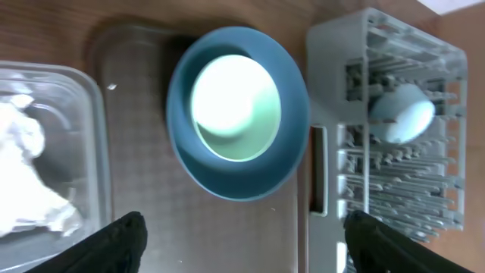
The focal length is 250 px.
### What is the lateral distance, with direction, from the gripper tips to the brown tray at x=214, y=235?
Left 1.5 in.

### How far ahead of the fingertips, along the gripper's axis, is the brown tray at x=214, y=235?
About 6.4 in.

